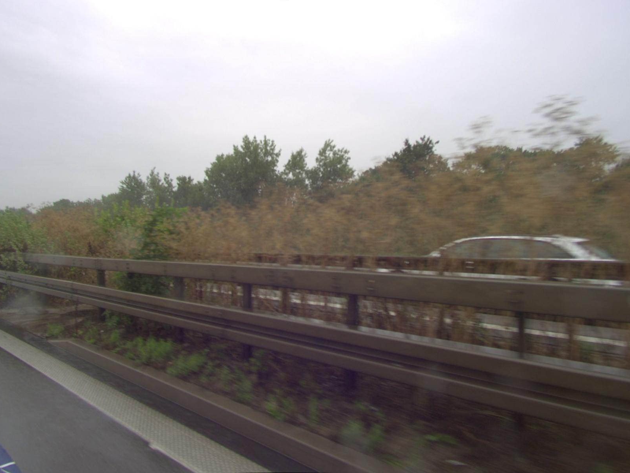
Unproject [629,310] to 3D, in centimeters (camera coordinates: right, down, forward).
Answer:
(169, 39, 226)

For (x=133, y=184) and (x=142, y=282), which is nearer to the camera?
(x=142, y=282)

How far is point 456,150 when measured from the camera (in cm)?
386

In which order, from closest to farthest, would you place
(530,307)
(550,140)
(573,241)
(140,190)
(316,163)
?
(530,307) < (573,241) < (550,140) < (316,163) < (140,190)

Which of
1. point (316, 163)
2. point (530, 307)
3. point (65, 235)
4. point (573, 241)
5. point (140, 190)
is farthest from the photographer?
point (140, 190)

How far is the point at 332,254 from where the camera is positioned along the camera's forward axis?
5.06 meters

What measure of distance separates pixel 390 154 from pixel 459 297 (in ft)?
100

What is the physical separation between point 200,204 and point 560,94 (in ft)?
162

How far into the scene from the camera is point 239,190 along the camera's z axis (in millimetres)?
42741

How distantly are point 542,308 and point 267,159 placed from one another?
3963 cm

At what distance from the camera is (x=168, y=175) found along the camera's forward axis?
182 feet

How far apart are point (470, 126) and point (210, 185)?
44.6 m

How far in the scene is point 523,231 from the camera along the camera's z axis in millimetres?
3128

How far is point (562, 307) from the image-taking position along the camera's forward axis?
2390 millimetres

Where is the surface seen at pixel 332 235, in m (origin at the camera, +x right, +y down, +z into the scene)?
(0.24, -0.01, 5.67)

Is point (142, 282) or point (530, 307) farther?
point (142, 282)

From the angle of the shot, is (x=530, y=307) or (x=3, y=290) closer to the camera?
(x=530, y=307)

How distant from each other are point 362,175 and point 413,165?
470cm

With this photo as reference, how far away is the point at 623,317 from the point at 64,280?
9842 millimetres

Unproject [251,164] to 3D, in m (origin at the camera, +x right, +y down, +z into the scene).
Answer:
(-6.73, -7.32, 40.80)

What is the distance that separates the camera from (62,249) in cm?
875

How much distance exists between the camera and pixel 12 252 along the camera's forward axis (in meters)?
9.49

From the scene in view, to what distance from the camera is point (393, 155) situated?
32.1 m
